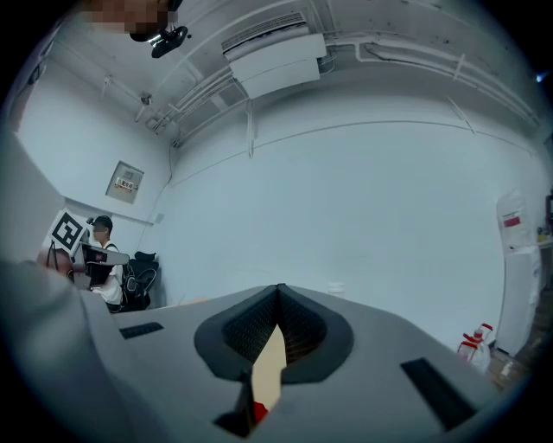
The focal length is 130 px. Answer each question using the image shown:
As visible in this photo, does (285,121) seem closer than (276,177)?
No

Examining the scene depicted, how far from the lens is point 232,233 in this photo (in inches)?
42.20

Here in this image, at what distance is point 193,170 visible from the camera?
160.7cm

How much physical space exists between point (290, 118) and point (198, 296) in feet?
6.729

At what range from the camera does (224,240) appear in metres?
1.087

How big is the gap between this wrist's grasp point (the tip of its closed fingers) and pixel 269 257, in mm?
818

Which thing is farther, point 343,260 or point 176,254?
point 176,254

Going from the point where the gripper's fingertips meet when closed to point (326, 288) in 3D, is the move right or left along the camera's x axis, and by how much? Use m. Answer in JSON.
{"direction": "right", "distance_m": 0.300}

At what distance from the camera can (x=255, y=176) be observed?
1.127 metres

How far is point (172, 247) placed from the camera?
139.2cm

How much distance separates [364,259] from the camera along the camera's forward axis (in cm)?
67.4

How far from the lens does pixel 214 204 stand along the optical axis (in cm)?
124.2

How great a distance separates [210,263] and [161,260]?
112.7cm

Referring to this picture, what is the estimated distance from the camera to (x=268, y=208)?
994 millimetres

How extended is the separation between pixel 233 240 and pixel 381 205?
110.9cm

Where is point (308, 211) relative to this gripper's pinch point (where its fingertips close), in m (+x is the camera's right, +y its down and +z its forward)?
(0.214, -0.120, 0.767)

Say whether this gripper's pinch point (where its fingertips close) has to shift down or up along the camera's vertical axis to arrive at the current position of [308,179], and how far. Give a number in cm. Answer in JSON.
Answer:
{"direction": "up", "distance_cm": 36.3}

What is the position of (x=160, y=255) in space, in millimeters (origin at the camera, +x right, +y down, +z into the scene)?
(-1706, 499, 1496)

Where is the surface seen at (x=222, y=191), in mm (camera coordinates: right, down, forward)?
(-553, -299, 1241)

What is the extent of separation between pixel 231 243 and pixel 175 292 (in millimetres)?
1064

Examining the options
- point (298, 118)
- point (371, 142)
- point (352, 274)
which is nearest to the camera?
point (352, 274)

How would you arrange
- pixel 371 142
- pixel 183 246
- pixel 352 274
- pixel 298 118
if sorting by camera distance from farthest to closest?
1. pixel 183 246
2. pixel 298 118
3. pixel 371 142
4. pixel 352 274

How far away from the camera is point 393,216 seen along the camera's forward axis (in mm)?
656

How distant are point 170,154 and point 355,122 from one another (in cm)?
286.1

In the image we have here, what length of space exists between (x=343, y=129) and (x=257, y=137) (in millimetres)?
876

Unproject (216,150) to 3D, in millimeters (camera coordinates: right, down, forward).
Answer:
(-795, -916, 1494)

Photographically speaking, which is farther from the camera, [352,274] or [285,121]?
[285,121]
